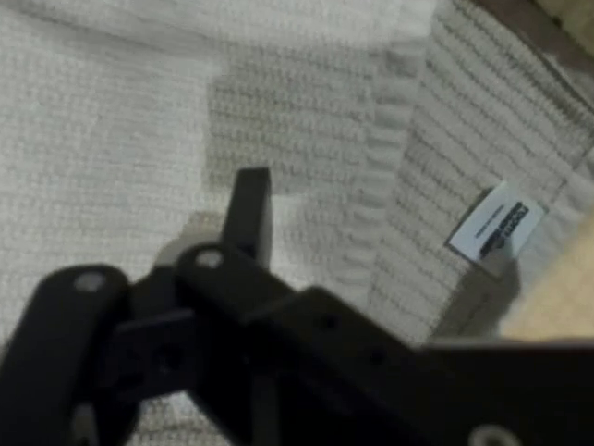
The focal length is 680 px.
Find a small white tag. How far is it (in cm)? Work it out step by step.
Pixel: (489, 240)
Endpoints: (473, 262), (519, 195)
Size in the image = √((519 - 473)² + (262 - 195)²) = 81 px
Physical size ≈ 2.4 cm
Depth = focal length × physical size / size in the image = 680 × 2.4 / 81 = 20.1 cm
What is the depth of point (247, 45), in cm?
18.3
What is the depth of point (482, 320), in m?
0.205
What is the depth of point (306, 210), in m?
0.186
